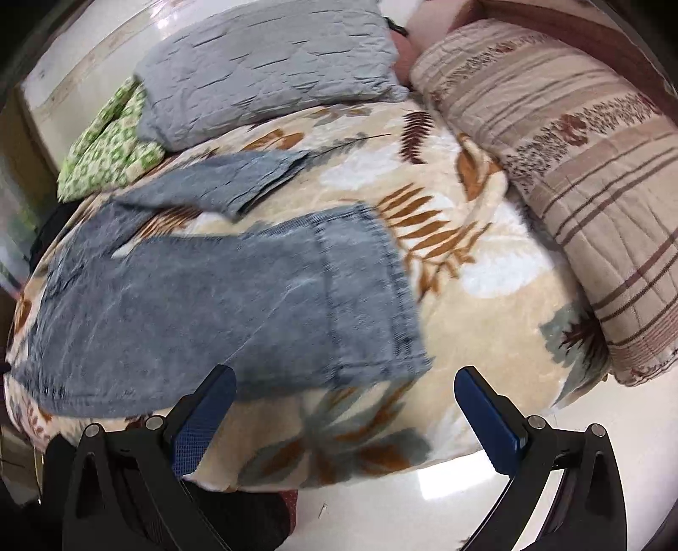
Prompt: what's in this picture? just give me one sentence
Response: a gripper is in front of a grey denim garment spread on a beige blanket with a leaf pattern, with a grey pillow, a green patterned cloth and a striped cushion-like item around it.

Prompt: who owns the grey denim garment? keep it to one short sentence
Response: i can't tell who owns it from the photo.

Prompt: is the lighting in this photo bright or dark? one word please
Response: bright

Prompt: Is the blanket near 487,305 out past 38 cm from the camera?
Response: No

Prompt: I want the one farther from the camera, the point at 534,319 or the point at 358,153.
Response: The point at 358,153

